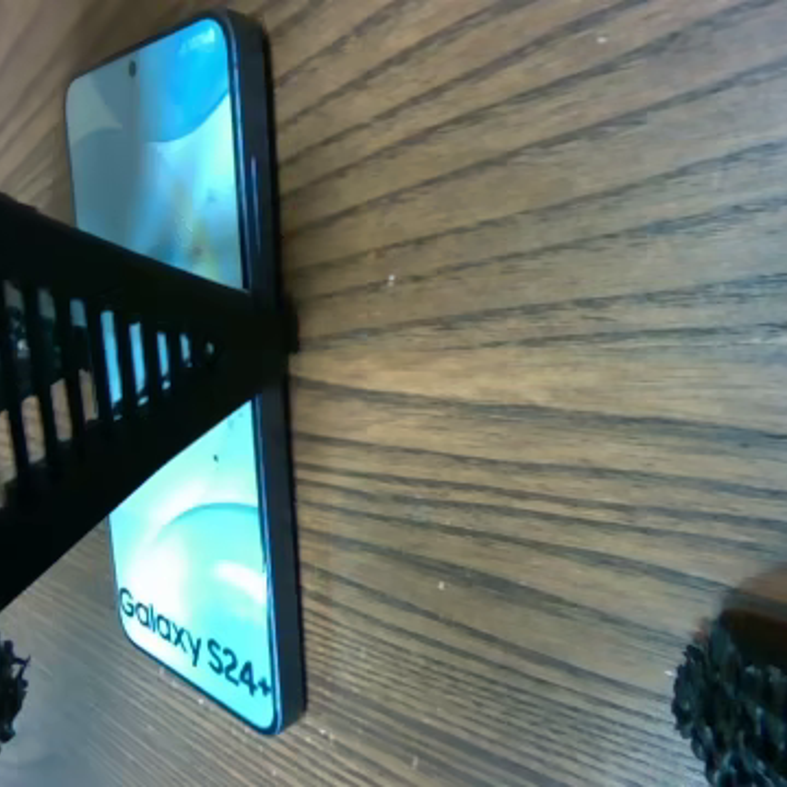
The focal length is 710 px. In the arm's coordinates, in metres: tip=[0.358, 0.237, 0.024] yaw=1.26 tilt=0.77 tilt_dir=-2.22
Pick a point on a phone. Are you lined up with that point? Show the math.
Phone: at (171, 145)
Going straight down, the gripper lands at: (500, 566)
Offset right in the picture ≈ -0.082 m
Offset up in the picture ≈ 0.075 m
Picture right, in the arm's axes = (cos(yaw), sin(yaw)) = (cos(1.26), sin(1.26)) = (0.306, 0.952)
Picture up, in the arm's axes = (-sin(yaw), cos(yaw)) = (-0.952, 0.306)
Move = offset right · picture right + offset up · picture up = -0.082 · (0.306, 0.952) + 0.075 · (-0.952, 0.306) = (-0.096, -0.055) m
New position = tip + move = (0.358, 0.237) + (-0.096, -0.055) = (0.262, 0.182) m
Length of the move = √((-0.096)² + (-0.055)²) = 0.111 m
Lined up (within 0.02 m)? 0.111 ≥ 0.02, so no
